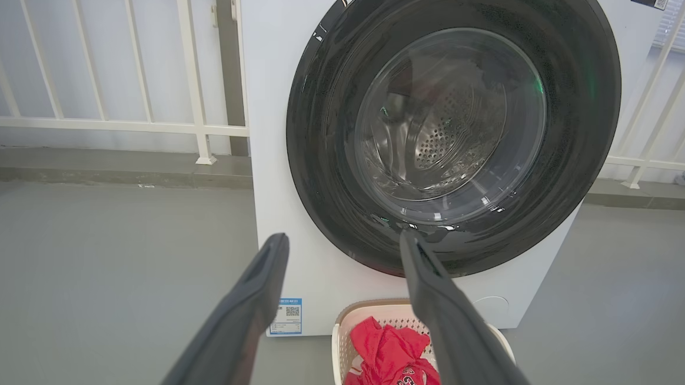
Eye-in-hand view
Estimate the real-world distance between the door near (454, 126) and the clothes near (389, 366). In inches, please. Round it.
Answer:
16 inches
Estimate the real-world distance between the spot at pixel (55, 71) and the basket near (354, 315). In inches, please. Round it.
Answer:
55 inches
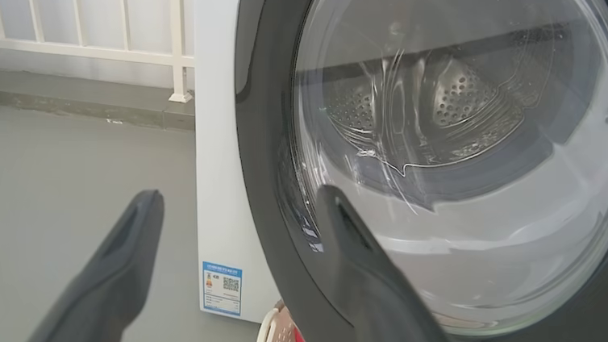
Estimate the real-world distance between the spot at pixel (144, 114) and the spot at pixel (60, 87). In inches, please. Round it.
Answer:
16 inches
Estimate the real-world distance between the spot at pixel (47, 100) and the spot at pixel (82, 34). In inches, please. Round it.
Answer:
11 inches
